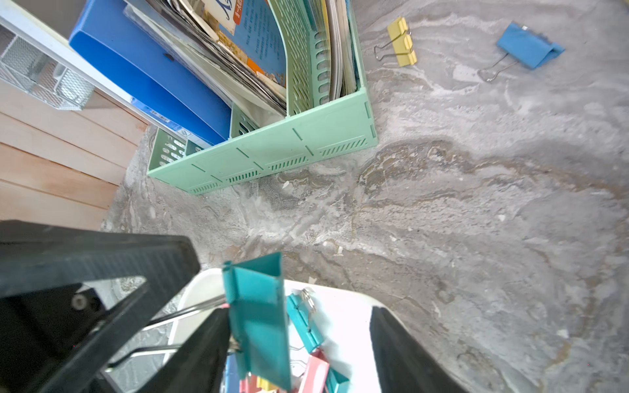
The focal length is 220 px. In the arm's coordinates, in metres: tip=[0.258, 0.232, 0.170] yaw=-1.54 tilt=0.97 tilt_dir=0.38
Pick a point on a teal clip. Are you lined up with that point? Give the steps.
Teal clip: pixel (298, 310)
Spot straight below the gripper: (303, 319)
Offset right in the picture: about -0.068 m
Offset up in the picture: about -0.002 m
Picture right, in the arm's axes = (cos(yaw), sin(yaw)) = (cos(-1.54), sin(-1.54)) = (0.031, -1.000)
Picture up, in the arm's axes = (-sin(yaw), cos(yaw)) = (1.000, 0.031)
Move = offset right * picture right + offset up * picture up = -0.068 * (0.031, -1.000) + (-0.002) * (1.000, 0.031) = (-0.004, 0.068) m
Target = tip + move = (0.258, 0.232) + (-0.004, 0.068) = (0.254, 0.300) m
Length of the move = sqrt((-0.004)^2 + 0.068^2) = 0.068 m
Lined up (within 0.02 m)? 0.068 >= 0.02, so no
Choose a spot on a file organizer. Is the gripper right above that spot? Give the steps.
File organizer: pixel (322, 131)
Spot straight below the gripper: (303, 319)
Offset right in the picture: about -0.025 m, after correcting for the viewing angle (in raw pixels, the point is right of the landing spot)
Offset up in the picture: about 0.173 m
Picture right, in the arm's axes = (cos(yaw), sin(yaw)) = (cos(-1.54), sin(-1.54)) = (0.031, -1.000)
Picture up, in the arm's axes = (-sin(yaw), cos(yaw)) = (1.000, 0.031)
Move = offset right * picture right + offset up * picture up = -0.025 * (0.031, -1.000) + 0.173 * (1.000, 0.031) = (0.172, 0.030) m
Target = tip + move = (0.258, 0.232) + (0.172, 0.030) = (0.430, 0.262) m
Length of the move = sqrt(0.172^2 + 0.030^2) = 0.175 m
Lined up (within 0.02 m)? 0.175 >= 0.02, so no
